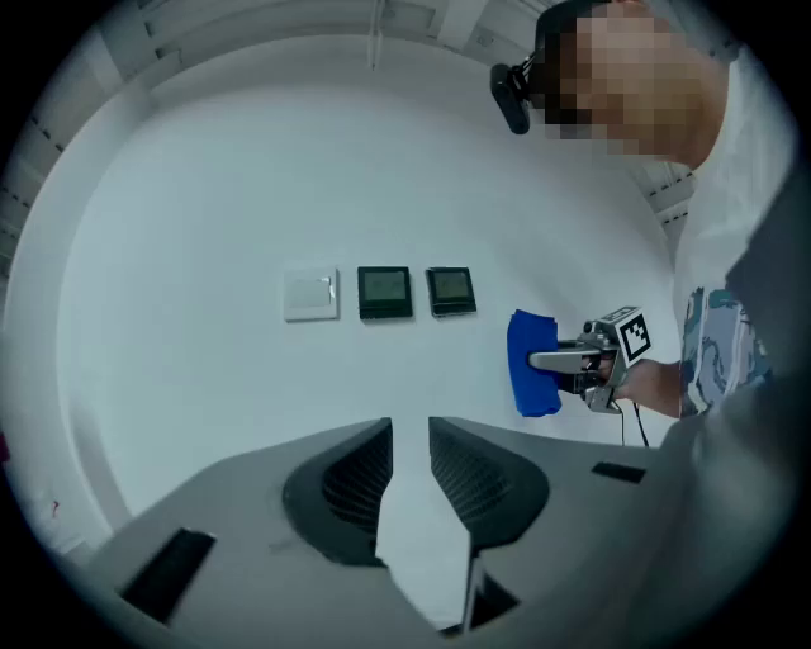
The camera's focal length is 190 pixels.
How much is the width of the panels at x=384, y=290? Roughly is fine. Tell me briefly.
It's about 9 centimetres across.
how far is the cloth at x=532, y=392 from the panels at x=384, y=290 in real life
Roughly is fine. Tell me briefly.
Just about 28 centimetres.
